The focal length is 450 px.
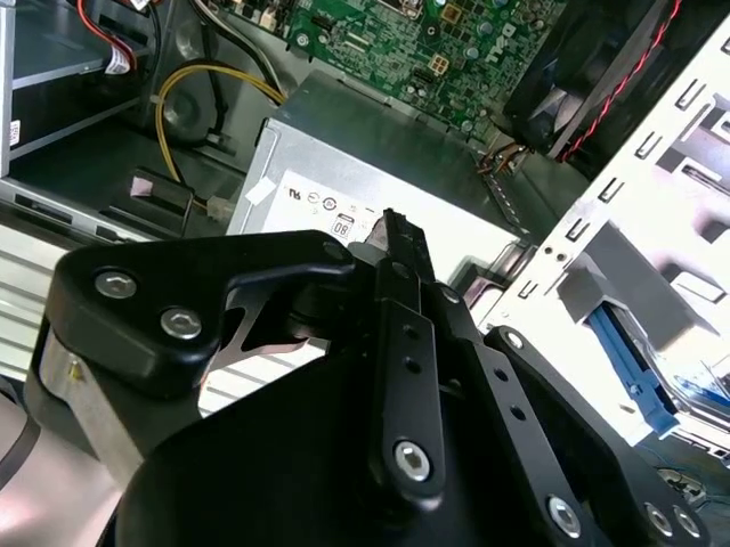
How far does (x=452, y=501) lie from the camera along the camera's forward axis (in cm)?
6.8

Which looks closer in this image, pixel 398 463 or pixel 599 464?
pixel 398 463

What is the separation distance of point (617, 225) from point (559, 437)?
13.35 inches

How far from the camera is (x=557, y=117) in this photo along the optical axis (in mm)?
224

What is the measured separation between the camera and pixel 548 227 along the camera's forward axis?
0.24 m

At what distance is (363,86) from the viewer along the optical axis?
32.5cm

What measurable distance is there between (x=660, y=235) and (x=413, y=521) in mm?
408

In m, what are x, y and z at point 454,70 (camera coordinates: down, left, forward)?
(-0.140, -0.063, 0.313)

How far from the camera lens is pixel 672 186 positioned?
1.176ft

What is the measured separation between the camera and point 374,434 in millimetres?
66

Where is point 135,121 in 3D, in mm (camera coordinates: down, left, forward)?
(-111, 169, 331)

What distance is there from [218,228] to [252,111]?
11.4 cm

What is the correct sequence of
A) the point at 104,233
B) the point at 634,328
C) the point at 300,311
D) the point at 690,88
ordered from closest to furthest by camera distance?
the point at 300,311, the point at 690,88, the point at 104,233, the point at 634,328

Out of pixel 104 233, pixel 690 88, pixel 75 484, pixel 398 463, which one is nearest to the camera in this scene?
pixel 398 463

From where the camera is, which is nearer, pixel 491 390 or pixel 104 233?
pixel 491 390

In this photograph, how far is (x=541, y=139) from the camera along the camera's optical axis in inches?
9.50

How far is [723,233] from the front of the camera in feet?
1.20

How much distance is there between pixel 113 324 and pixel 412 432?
49 mm

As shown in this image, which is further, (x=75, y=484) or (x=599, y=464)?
(x=75, y=484)

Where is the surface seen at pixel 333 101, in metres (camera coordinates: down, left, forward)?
(-0.104, 0.018, 0.277)

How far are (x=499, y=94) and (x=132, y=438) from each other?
323mm

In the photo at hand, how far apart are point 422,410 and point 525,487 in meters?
0.02

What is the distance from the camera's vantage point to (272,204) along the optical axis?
22.0 centimetres
